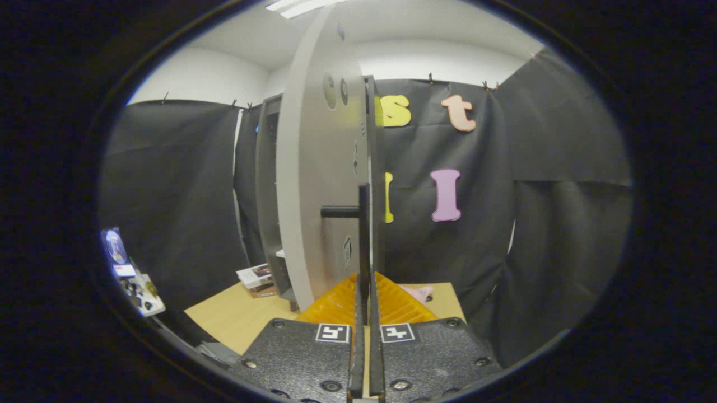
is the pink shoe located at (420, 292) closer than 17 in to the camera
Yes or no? no
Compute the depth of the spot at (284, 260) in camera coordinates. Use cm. The spot at (284, 260) sits about 60.6 cm away.
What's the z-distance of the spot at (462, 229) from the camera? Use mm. Depth: 803 mm.
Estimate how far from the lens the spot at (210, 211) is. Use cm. Depth: 85.2 cm.
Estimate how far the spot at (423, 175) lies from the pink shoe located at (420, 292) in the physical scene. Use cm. Straight line: 60.9 cm.
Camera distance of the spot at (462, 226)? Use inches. Around 31.6 in.
